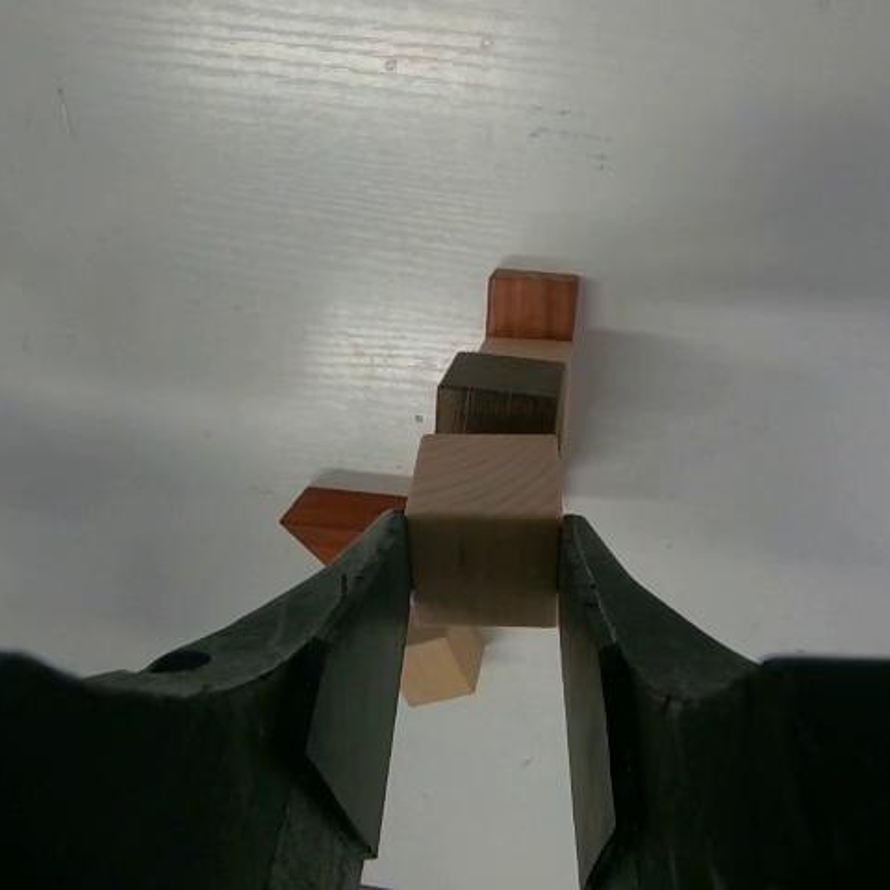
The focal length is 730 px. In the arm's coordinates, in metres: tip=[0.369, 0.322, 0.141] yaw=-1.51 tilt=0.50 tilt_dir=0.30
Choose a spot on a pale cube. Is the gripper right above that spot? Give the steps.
Pale cube: pixel (488, 503)
Going straight down, the gripper lands at: (486, 531)
Error right in the image: about 0.003 m
Error up in the image: about 0.010 m
Image right, in the arm's axes = (cos(yaw), sin(yaw)) = (cos(-1.51), sin(-1.51)) = (0.061, -0.998)
Image up, in the arm's axes = (-sin(yaw), cos(yaw)) = (0.998, 0.061)
Move = error right * image right + error up * image up = 0.003 * (0.061, -0.998) + 0.010 * (0.998, 0.061) = (0.010, -0.002) m
New position = tip + move = (0.369, 0.322) + (0.010, -0.002) = (0.379, 0.320) m
Distance to move = sqrt(0.010^2 + (-0.002)^2) = 0.010 m
Lined up (within 0.02 m)? 0.010 < 0.02, so yes
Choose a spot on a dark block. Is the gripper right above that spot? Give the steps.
Dark block: pixel (501, 394)
Going straight down, the gripper lands at: (486, 531)
Error right in the image: about -0.002 m
Error up in the image: about 0.017 m
Image right, in the arm's axes = (cos(yaw), sin(yaw)) = (cos(-1.51), sin(-1.51)) = (0.061, -0.998)
Image up, in the arm's axes = (-sin(yaw), cos(yaw)) = (0.998, 0.061)
Move = error right * image right + error up * image up = -0.002 * (0.061, -0.998) + 0.017 * (0.998, 0.061) = (0.017, 0.003) m
New position = tip + move = (0.369, 0.322) + (0.017, 0.003) = (0.386, 0.325) m
Distance to move = sqrt(0.017^2 + 0.003^2) = 0.017 m
Lined up (within 0.02 m)? 0.017 < 0.02, so yes
